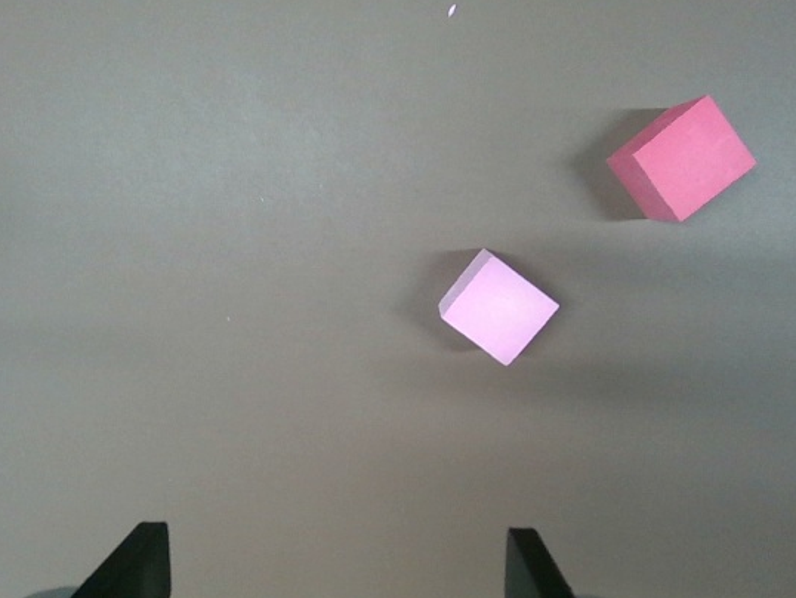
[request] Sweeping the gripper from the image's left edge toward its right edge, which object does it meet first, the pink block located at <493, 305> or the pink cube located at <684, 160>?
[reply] The pink block
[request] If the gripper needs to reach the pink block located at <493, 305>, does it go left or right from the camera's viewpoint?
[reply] Right
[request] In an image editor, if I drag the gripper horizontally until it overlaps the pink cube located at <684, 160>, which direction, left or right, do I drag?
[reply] Right
